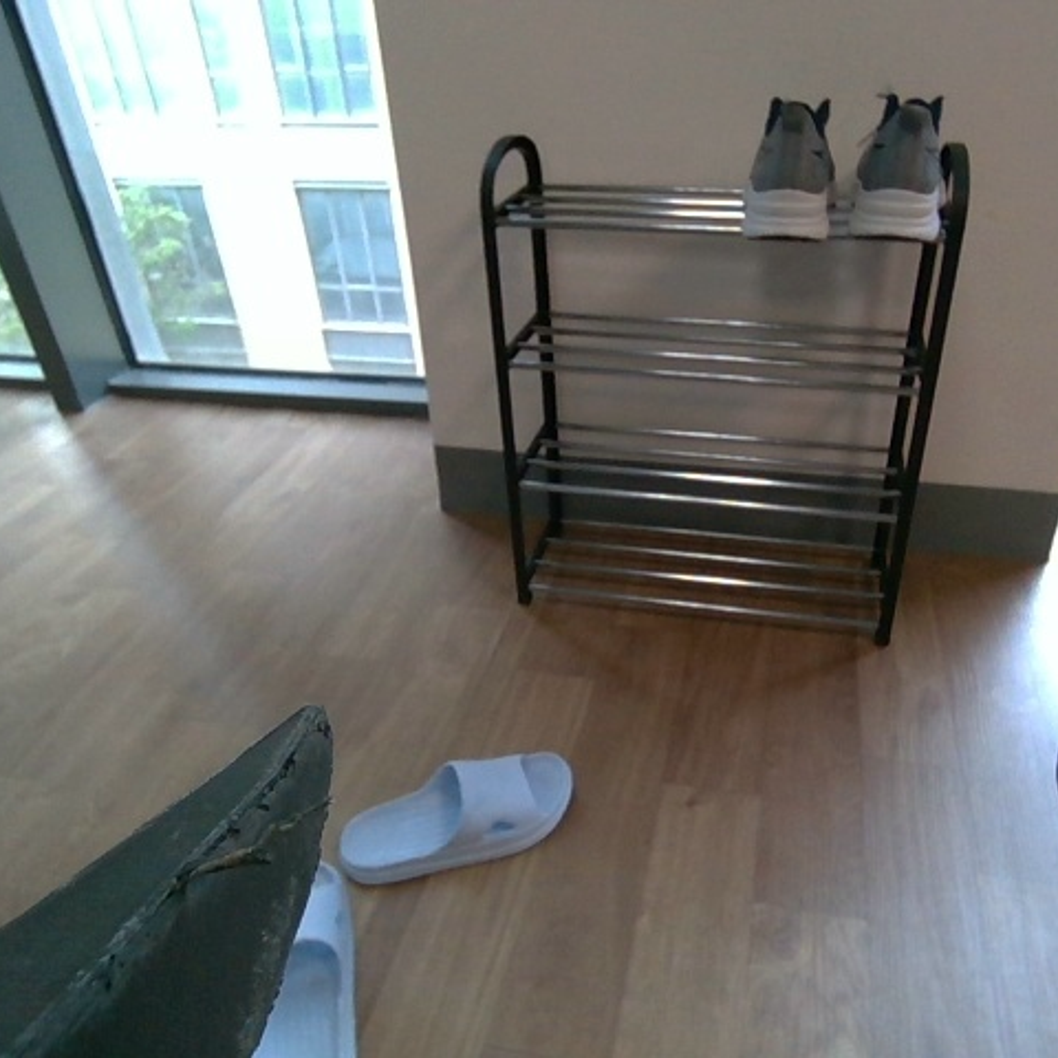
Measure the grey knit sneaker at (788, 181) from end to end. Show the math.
Actual size ~ 13.6 cm
Edge pixels: (786, 236), (792, 102)
Apparent size = sqrt((792 - 786)**2 + (236 - 102)**2) = 134 px
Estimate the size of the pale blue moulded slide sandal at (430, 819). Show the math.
Actual size ~ 22.4 cm
Edge pixels: (340, 842), (571, 786)
Apparent size = sqrt((571 - 340)**2 + (842 - 786)**2) = 238 px
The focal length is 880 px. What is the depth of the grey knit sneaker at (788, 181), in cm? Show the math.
Distance from the camera = focal length * actual size / apparent size = 880 * 13.6 / 134 = 89.3 cm
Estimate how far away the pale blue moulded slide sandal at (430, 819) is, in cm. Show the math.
Distance from the camera = focal length * actual size / apparent size = 880 * 22.4 / 238 = 82.8 cm
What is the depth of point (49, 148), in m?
1.64
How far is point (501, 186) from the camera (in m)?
1.07
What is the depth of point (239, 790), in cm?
8.1
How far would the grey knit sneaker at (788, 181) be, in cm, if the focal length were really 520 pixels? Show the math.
Distance from the camera = focal length * actual size / apparent size = 520 * 13.6 / 134 = 52.8 cm
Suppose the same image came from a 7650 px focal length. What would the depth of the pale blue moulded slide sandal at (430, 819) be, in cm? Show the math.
Distance from the camera = focal length * actual size / apparent size = 7650 * 22.4 / 238 = 720.0 cm
